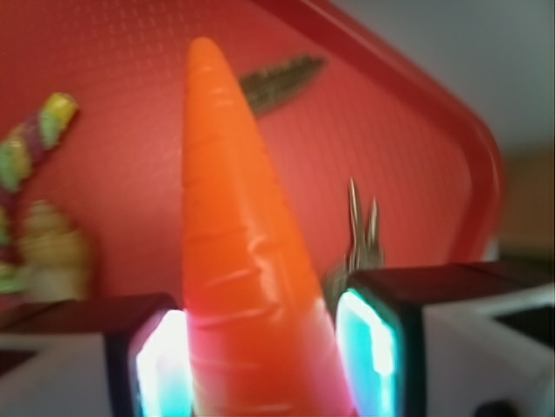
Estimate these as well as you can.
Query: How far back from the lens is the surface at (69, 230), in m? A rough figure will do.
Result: 0.13 m from the camera.
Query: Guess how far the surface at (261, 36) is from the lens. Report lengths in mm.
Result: Maybe 172 mm.
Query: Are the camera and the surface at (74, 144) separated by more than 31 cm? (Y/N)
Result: N.
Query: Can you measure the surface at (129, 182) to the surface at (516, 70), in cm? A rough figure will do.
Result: Roughly 31 cm.
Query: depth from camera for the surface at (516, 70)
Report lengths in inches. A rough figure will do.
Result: About 8 in from the camera.
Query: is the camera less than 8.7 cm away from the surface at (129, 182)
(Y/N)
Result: N.
